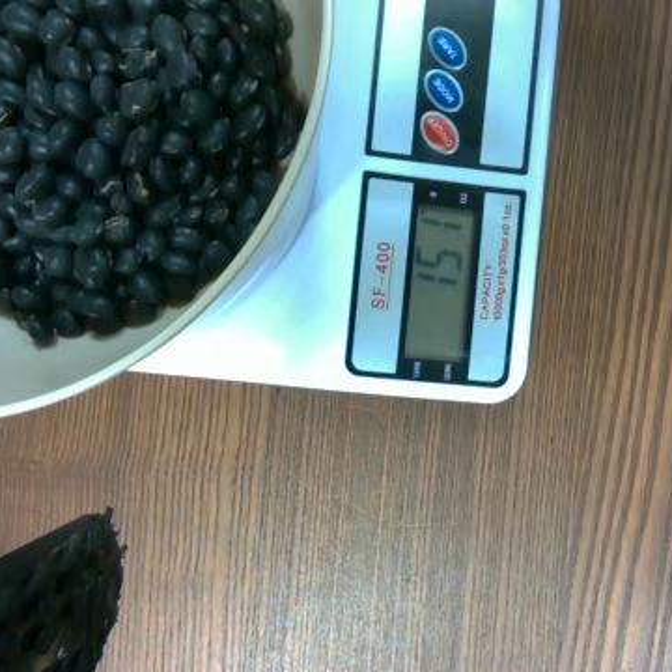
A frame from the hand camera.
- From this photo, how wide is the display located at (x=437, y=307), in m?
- My estimate is 0.020 metres.
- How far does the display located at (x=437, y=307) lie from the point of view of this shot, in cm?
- Its depth is about 20.4 centimetres.
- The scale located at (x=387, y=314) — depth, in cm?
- The camera is 20.3 centimetres from the scale located at (x=387, y=314).
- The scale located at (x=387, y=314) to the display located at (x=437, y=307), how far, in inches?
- ~0.7 inches
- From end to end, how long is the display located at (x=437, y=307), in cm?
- I'd guess 5.1 centimetres.
